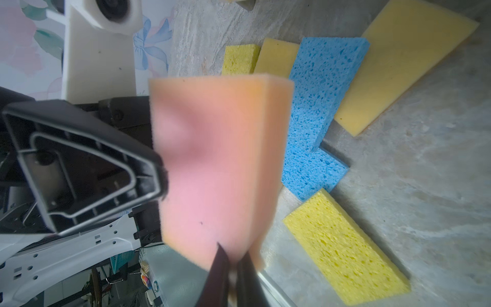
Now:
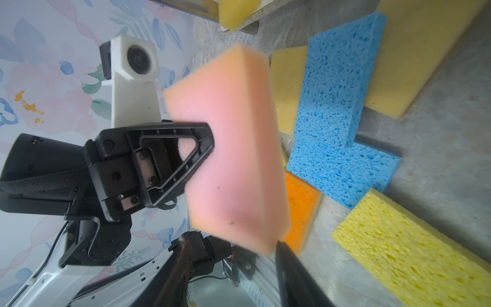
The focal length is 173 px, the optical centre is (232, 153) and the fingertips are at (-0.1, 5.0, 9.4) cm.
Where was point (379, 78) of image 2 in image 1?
[350, 97]
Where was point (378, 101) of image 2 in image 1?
[345, 117]
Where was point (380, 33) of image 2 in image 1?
[361, 58]
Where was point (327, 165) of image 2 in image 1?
[292, 162]
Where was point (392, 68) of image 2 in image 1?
[362, 92]
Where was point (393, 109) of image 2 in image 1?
[353, 127]
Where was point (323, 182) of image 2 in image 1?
[285, 176]
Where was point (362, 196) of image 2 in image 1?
[313, 193]
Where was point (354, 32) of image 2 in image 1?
[342, 49]
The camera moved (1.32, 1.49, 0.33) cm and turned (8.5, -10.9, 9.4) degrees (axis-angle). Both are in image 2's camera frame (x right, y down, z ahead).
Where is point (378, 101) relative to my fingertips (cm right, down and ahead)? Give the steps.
Same point in image 1: (345, 117)
Lens distortion: small, but non-square pixels can throw off triangulation
Estimated depth ≈ 17.5 cm
Right of the camera ≈ 14.9 cm
Down from the camera ≈ -5.0 cm
From the fingertips = (right, down, depth) - fingertips = (14.9, -5.0, 17.5) - (-0.1, 5.0, 9.4) = (15.0, -10.0, 8.1) cm
Between the fingers? no
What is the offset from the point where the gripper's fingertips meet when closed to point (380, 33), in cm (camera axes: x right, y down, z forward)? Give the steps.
Same point in image 1: (361, 58)
Lens distortion: small, but non-square pixels can throw off triangulation
Estimated depth ≈ 16.3 cm
Right of the camera ≈ 14.1 cm
Down from the camera ≈ -10.7 cm
From the fingertips = (right, down, depth) - fingertips = (14.1, -10.7, 16.3) - (-0.1, 5.0, 9.4) = (14.2, -15.7, 6.9) cm
Between the fingers? no
